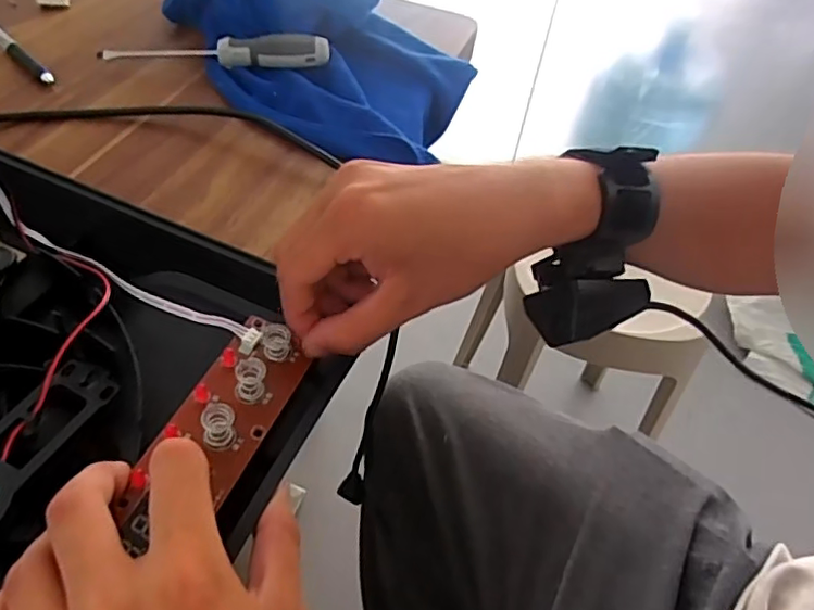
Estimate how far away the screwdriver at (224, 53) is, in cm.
52.2
